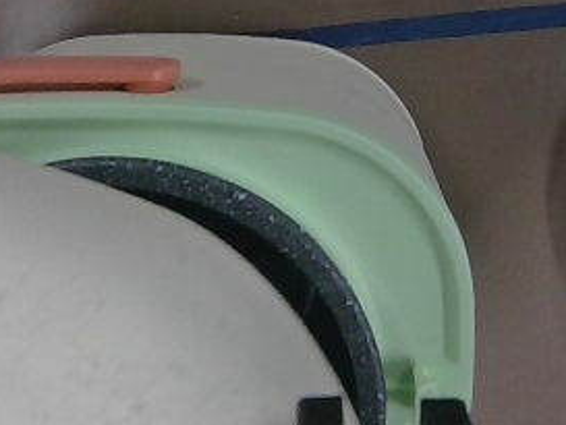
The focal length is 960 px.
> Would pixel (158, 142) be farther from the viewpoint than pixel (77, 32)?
no
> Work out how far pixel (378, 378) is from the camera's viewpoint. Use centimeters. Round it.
25 centimetres
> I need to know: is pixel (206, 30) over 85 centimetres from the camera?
no
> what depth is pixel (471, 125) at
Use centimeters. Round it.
41 centimetres
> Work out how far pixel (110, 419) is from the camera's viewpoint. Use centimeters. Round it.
19 centimetres
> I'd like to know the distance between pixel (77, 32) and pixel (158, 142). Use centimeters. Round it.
18 centimetres
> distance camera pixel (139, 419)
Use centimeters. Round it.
19 centimetres
